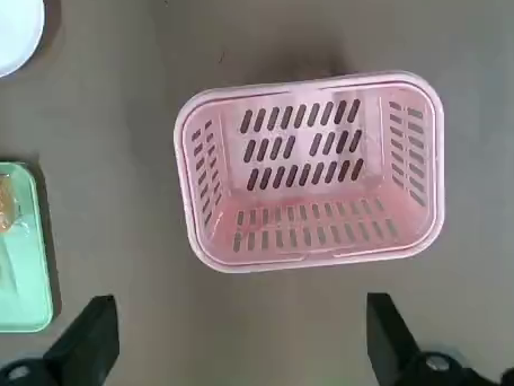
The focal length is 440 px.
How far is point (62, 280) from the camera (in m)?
0.65
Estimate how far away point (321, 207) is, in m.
0.59
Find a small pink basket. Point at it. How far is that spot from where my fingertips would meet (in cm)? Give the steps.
Where the fingertips would meet: at (245, 297), depth ≈ 15.6 cm
Small pink basket: at (317, 173), depth ≈ 61.3 cm
Forward = object depth − fingertip depth = 61.3 − 15.6 = 45.7 cm
Right of the fingertips ≈ 7.5 cm
Down from the fingertips ≈ -1.4 cm
Straight-line distance = √(forward² + right² + down²) = √(45.7² + 7.5² + (-1.4)²) = 46.3 cm
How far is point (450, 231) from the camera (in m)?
0.63
